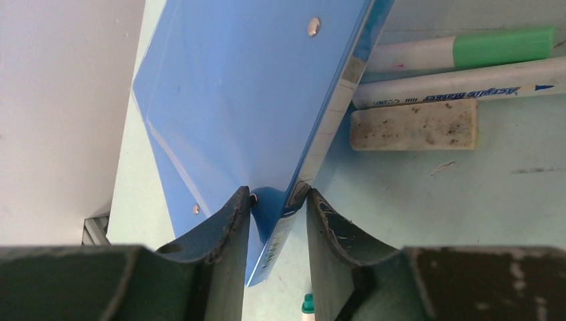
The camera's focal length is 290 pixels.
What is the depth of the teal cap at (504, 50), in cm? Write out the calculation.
Physical span ≈ 1.2 cm
Opposite edges: (502, 31), (506, 62)
Span in the image = √((506 − 502)² + (62 − 31)²) = 31 px
Depth = focal length × physical span / span in the image = 290 × 1.2 / 31 = 11.2 cm
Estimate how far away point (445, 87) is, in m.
0.120
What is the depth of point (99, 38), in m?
0.372
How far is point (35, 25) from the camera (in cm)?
32.5
